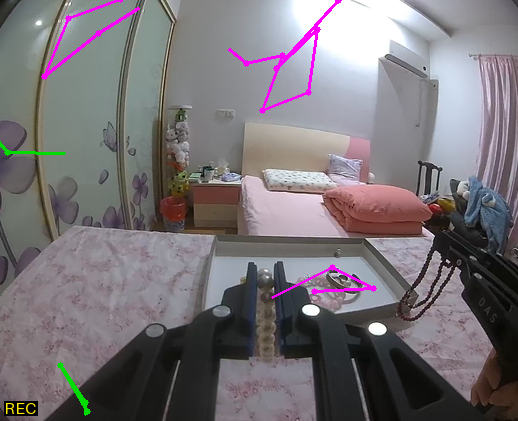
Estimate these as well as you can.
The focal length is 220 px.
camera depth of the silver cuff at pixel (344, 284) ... 1.1 ft
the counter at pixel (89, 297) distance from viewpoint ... 0.8 ft
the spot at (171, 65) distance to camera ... 5.9 ft
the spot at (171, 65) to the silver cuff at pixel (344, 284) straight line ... 8.1 ft
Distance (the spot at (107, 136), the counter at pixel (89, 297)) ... 4.1 ft
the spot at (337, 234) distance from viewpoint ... 4.1 ft
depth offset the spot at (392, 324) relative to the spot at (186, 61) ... -5.1 ft
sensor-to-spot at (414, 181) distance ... 8.4 ft
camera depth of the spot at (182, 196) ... 6.8 ft
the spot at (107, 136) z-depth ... 3.6 ft
